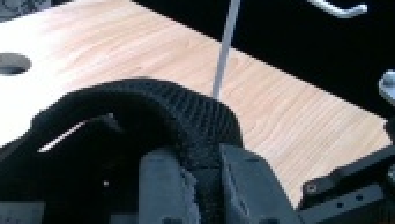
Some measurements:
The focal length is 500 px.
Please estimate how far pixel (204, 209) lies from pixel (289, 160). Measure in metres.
0.406m.
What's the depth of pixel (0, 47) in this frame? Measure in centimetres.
57.0cm.
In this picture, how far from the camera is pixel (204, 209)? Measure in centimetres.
9.5cm.
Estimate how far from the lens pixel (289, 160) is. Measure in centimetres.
49.1cm.
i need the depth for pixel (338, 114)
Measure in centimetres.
57.7cm.
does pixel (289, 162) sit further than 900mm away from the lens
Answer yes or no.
No.
